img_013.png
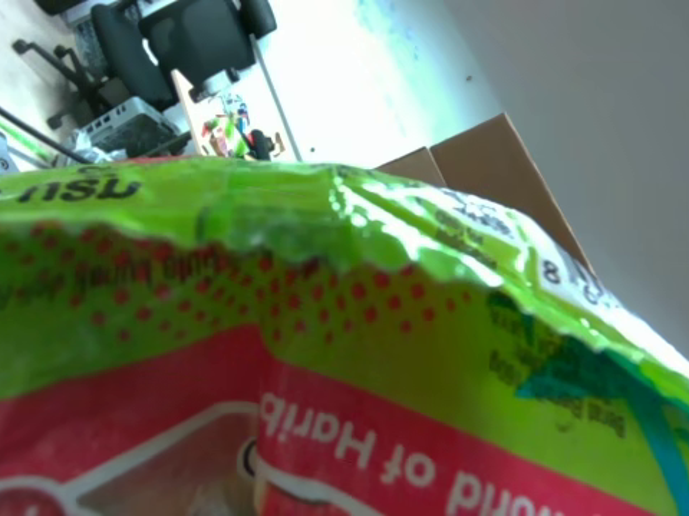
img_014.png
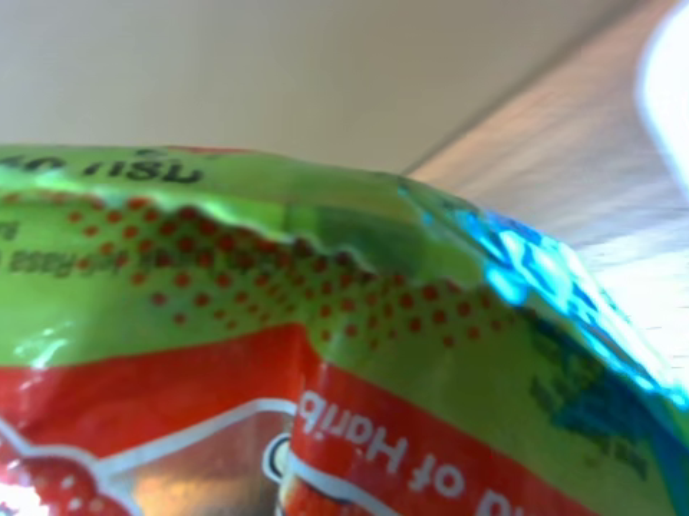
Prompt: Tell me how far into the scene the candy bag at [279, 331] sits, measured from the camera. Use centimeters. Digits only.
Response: 7.3

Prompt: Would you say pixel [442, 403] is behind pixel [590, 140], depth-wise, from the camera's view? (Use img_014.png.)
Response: no

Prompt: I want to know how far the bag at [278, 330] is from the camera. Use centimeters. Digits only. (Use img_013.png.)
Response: 7.3

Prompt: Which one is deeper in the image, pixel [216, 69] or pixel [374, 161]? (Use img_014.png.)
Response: pixel [374, 161]

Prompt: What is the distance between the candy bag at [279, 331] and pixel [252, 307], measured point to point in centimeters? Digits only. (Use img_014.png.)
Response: 0.6

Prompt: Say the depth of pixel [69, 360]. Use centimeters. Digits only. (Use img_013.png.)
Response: 6.9

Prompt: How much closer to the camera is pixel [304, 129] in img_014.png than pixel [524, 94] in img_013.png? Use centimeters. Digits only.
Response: 207.5

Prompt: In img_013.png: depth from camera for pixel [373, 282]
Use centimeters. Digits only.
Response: 7.1

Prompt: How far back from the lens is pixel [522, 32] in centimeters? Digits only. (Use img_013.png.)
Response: 236.7

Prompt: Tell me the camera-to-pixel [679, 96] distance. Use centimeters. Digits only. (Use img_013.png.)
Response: 219.8

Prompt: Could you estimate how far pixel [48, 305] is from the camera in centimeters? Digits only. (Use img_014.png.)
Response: 6.9

